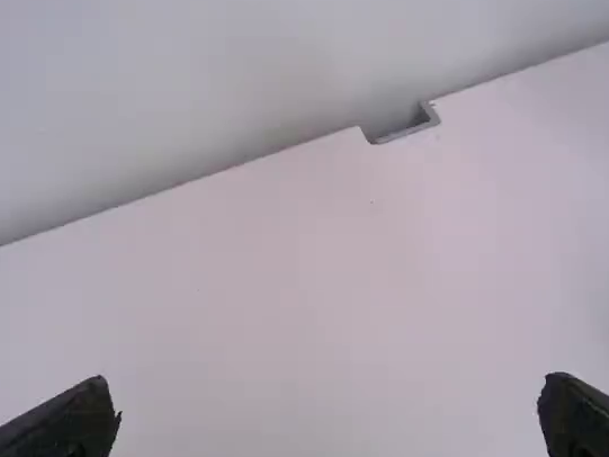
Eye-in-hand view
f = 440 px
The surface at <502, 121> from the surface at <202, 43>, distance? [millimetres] 251
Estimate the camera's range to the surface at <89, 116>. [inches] 13.9
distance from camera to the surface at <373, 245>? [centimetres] 32.1
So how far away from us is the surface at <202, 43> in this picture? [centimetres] 33.3
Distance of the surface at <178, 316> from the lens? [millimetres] 319
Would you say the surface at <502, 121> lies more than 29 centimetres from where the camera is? Yes.
